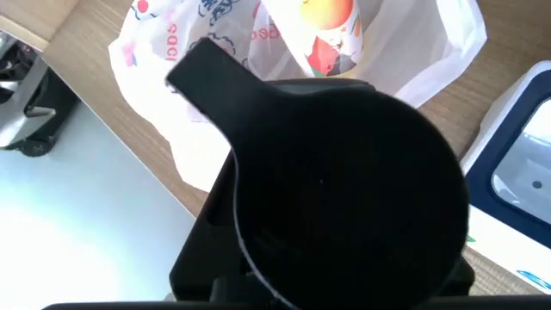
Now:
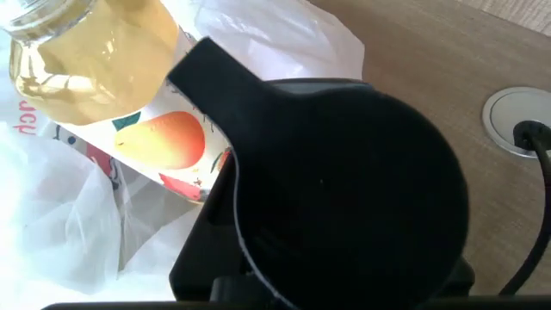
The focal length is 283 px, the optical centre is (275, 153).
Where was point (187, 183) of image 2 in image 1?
[331, 50]
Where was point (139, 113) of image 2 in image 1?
out of view
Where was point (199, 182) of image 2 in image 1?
[340, 48]
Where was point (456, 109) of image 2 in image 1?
out of view
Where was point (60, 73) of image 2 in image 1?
out of view
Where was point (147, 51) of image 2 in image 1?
out of view
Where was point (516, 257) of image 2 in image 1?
out of view
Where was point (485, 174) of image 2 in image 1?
out of view
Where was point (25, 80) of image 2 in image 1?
out of view
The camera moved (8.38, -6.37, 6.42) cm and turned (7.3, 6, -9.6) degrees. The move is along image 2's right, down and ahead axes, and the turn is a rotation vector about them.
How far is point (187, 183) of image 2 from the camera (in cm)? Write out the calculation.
Match in image 1: (331, 50)
Lens distortion: small
Without the rotation = (331, 50) rotated by (-7.3, -6, 9.6) degrees = (312, 98)
Shift in x = 312 - 187 = 125 px
Pixels from centre = 312 - 275 = 37 px
Depth = (focal length × move right - pixels from centre × move ahead) / shift = (283 × 8.38 - 37 × 6.42) / 125 = (2371.54 - 237.54) / 125 = 2134 / 125 = 17.1 cm
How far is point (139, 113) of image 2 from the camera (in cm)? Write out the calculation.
Match in image 1: out of view, so can't triangulate
Estimated depth ≈ 11.4 cm
